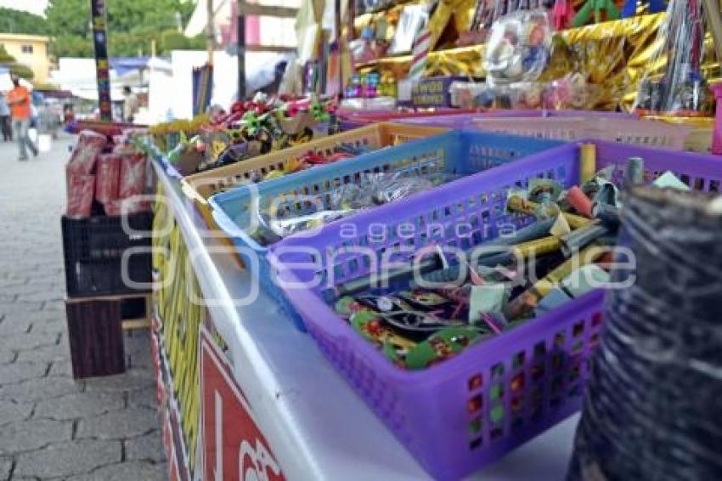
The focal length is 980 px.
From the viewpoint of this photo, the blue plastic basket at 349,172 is 101.7 cm away.
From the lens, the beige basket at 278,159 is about 115.0 cm away.
